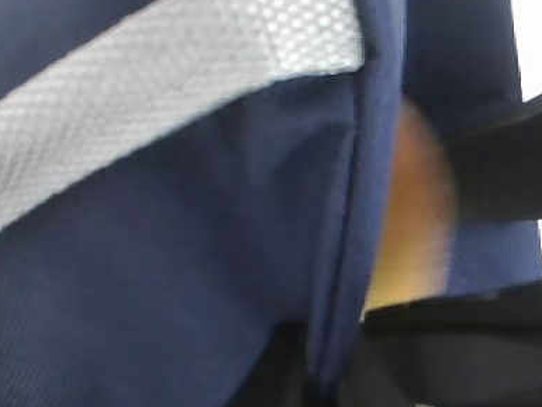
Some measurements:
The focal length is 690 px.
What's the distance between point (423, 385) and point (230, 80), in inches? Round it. It's about 3 in.
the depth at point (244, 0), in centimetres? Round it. It's roughly 9 cm from the lens.
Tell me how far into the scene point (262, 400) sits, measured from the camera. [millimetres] Point (262, 400) sits about 88 mm away.
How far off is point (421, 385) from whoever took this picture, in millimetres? The camera is 138 mm from point (421, 385).
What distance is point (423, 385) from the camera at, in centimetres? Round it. Close to 14 cm.
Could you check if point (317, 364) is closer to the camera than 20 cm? yes
